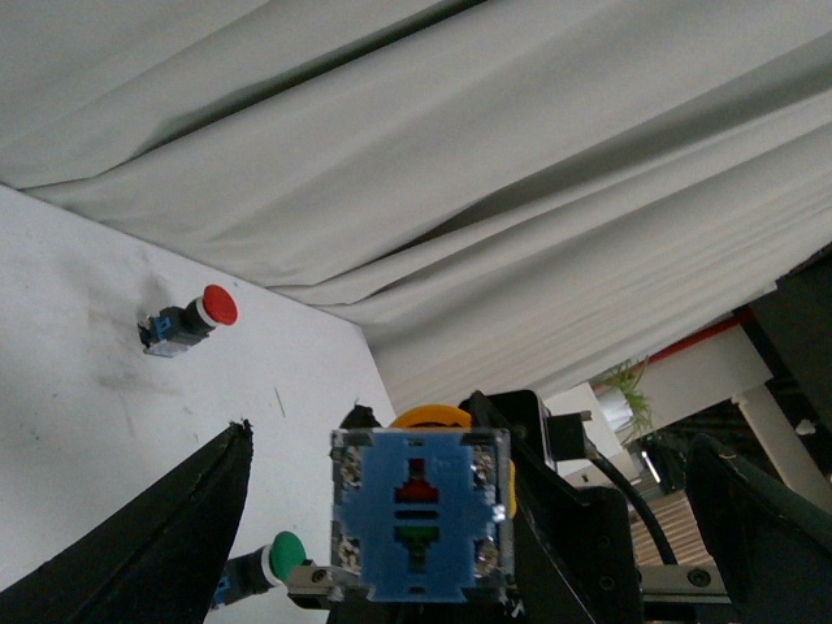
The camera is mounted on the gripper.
**Question:** How far must you still advance to be level with the red-capped button, in cm? A rough figure will do.
**Answer:** About 30 cm

**Question:** For the next grasp on the red-capped button, shift left or shift right?
**Answer:** Left

